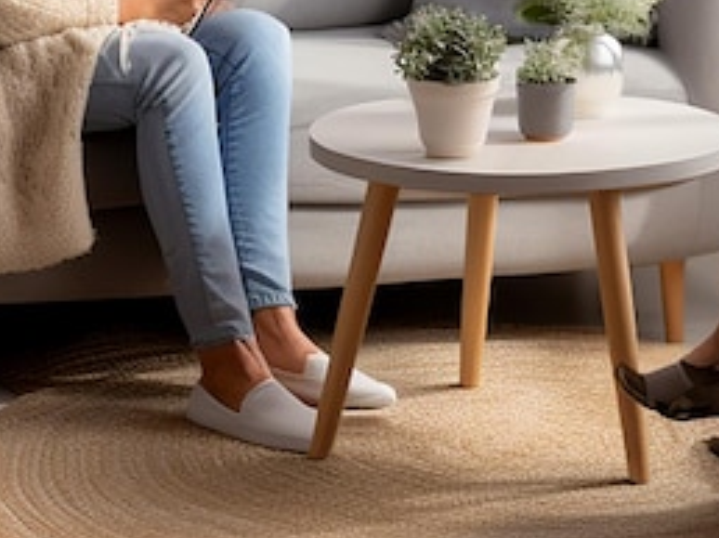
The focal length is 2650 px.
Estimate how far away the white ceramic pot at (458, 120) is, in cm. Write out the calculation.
Edges: (406, 83), (498, 83)
Actual size ~ 11.5 cm
Size in pixels = 498 - 406 = 92 px
Depth = focal length * actual size / size in pixels = 2650 * 11.5 / 92 = 331.2 cm
